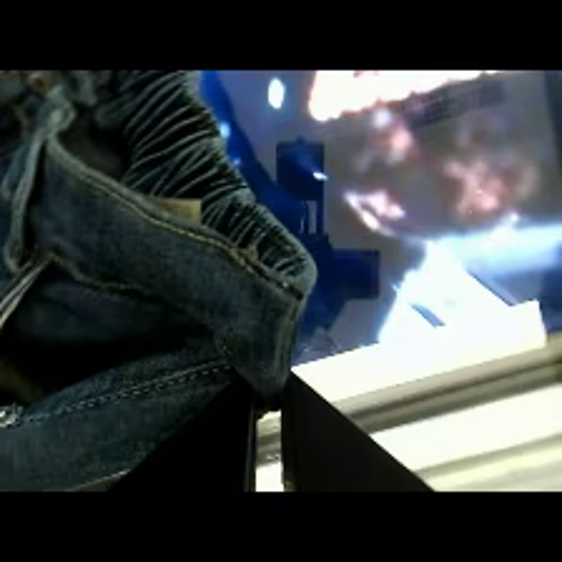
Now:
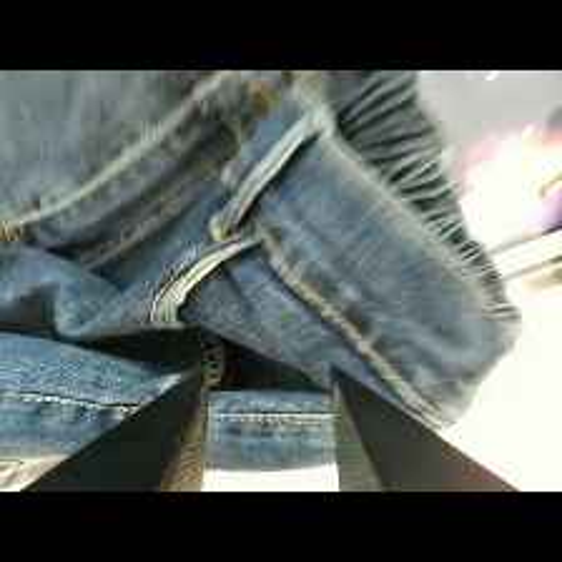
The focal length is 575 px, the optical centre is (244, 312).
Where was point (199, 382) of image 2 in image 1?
on the gripper
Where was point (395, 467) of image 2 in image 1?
on the gripper
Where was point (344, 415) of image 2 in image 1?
on the gripper
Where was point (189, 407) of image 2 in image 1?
on the gripper
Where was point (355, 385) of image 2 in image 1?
on the gripper
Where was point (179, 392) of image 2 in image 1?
on the gripper
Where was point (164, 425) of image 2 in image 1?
on the gripper
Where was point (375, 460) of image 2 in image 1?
on the gripper
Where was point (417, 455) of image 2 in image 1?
on the gripper
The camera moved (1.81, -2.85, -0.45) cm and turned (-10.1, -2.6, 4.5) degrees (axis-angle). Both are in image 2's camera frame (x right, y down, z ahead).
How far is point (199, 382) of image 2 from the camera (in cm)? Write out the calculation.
Same point in image 1: it moves with the camera, so can't triangulate
Depth ~ 15.1 cm
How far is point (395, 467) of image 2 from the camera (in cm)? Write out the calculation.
Same point in image 1: it moves with the camera, so can't triangulate
Depth ~ 10.9 cm
